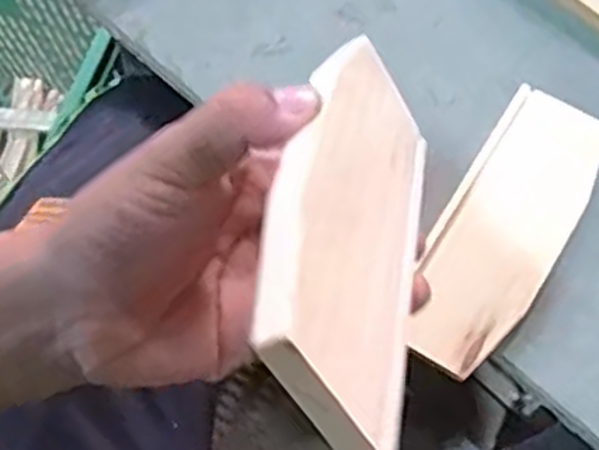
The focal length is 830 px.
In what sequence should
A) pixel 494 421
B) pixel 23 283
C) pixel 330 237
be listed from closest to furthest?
1. pixel 330 237
2. pixel 23 283
3. pixel 494 421

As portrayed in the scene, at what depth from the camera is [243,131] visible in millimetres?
275

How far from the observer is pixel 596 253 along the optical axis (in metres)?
0.491

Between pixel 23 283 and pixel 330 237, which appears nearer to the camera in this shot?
pixel 330 237

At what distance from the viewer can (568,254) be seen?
48.9cm

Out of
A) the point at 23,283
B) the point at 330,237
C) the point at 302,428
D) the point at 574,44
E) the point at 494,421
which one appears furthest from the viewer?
the point at 302,428

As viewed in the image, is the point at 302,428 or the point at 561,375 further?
the point at 302,428

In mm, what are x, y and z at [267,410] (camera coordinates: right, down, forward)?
(-36, 209, 925)

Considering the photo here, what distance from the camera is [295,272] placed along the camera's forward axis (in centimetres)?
22.6

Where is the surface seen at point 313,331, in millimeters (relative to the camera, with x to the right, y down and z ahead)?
(4, 29, 224)

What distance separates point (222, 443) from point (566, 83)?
574 mm

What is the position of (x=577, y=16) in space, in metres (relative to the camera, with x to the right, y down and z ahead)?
(0.175, -0.131, 0.529)

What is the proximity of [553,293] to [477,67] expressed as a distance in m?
0.154

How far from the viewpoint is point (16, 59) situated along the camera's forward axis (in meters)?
1.018

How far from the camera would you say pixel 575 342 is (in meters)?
0.480

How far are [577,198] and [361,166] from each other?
25.0 centimetres

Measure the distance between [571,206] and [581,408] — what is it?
11.9 centimetres

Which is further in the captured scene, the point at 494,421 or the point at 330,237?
the point at 494,421

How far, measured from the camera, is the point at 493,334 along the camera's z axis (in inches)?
18.42

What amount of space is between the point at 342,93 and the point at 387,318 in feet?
0.280

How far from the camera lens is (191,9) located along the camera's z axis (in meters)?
0.573

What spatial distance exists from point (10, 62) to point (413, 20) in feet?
2.119
